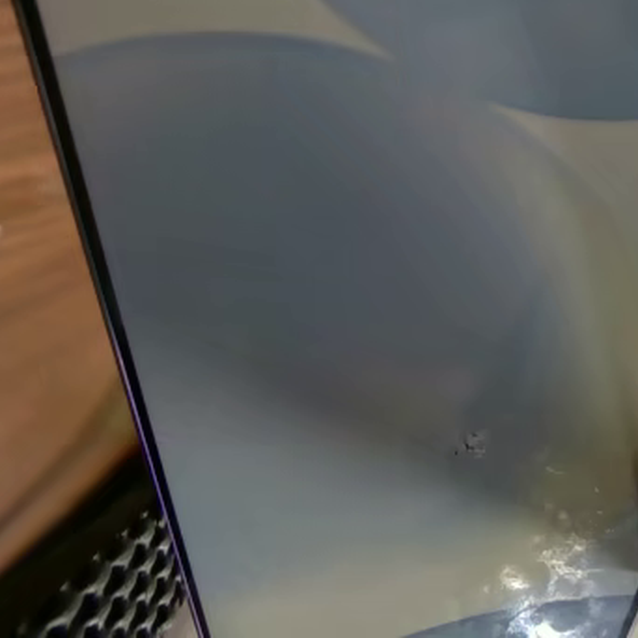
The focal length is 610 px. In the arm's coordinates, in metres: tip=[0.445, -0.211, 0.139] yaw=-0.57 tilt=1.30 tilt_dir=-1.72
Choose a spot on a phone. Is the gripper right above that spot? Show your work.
Phone: pixel (443, 180)
Going straight down, the gripper lands at: (390, 518)
Gap right in the image ≈ 0.039 m
Gap up in the image ≈ 0.039 m
Image right, in the arm's axes = (cos(yaw), sin(yaw)) = (cos(-0.57), sin(-0.57)) = (0.842, -0.540)
Image up, in the arm's axes = (-sin(yaw), cos(yaw)) = (0.540, 0.842)
Move = gap right × image right + gap up × image up = 0.039 × (0.842, -0.540) + 0.039 × (0.540, 0.842) = (0.054, 0.012) m
New position = tip + move = (0.445, -0.211) + (0.054, 0.012) = (0.499, -0.199) m
Length of the move = √(0.054² + 0.012²) = 0.055 m
Lined up (within 0.02 m)? 0.055 ≥ 0.02, so no
